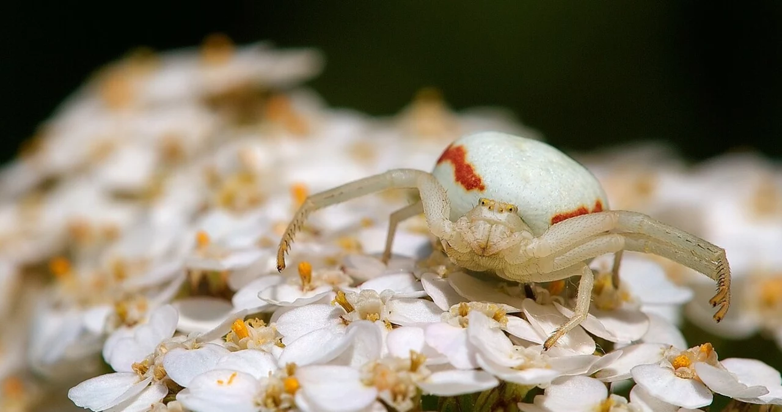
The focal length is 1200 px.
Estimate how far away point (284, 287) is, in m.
0.044
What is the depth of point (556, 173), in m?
0.042
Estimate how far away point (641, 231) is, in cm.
4.1
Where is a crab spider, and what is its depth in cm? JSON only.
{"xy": [524, 216], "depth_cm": 4.1}
